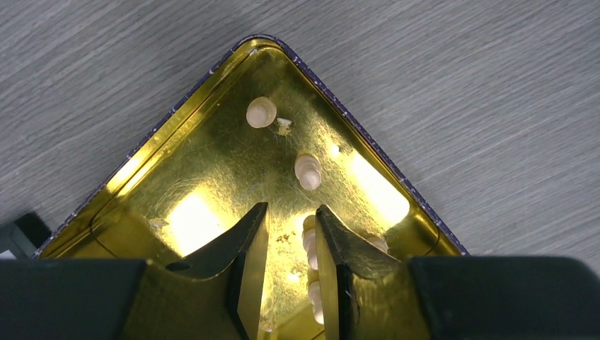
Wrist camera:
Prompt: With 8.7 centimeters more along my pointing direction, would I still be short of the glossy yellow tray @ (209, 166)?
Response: nope

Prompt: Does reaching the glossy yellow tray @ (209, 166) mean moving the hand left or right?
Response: left

